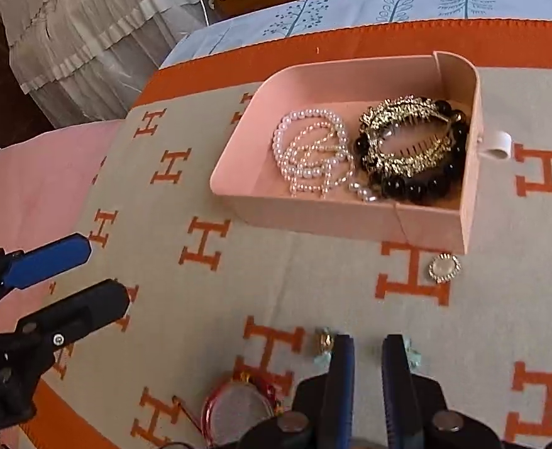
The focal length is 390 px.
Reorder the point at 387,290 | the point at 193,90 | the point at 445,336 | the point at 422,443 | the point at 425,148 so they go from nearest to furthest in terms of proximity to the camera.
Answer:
the point at 422,443, the point at 445,336, the point at 387,290, the point at 425,148, the point at 193,90

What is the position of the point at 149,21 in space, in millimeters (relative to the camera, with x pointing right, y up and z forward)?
(-482, 704, 1177)

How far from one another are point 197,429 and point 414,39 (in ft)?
1.25

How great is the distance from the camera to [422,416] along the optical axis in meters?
0.07

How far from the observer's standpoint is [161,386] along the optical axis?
274mm

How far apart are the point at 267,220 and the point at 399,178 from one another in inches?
3.86

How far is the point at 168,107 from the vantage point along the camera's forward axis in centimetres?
47.1

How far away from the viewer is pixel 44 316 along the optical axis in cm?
14.0

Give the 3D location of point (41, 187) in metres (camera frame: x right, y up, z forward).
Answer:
(-0.679, 0.111, 0.946)

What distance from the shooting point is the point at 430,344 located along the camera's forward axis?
196mm

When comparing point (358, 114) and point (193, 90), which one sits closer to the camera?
point (358, 114)

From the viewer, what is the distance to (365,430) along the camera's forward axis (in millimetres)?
190

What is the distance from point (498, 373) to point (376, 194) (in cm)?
14.2

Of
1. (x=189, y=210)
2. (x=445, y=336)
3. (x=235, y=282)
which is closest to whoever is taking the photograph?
(x=445, y=336)

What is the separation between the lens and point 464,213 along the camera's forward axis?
183mm

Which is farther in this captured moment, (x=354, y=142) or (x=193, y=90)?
(x=193, y=90)

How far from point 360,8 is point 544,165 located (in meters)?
0.30

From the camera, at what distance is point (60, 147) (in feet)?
3.26

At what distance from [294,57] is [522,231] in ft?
0.99

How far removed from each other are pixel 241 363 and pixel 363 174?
0.518ft

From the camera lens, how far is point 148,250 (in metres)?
0.35

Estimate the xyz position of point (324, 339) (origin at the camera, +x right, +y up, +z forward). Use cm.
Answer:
(2.8, -7.0, 22.7)

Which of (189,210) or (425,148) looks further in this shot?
(189,210)
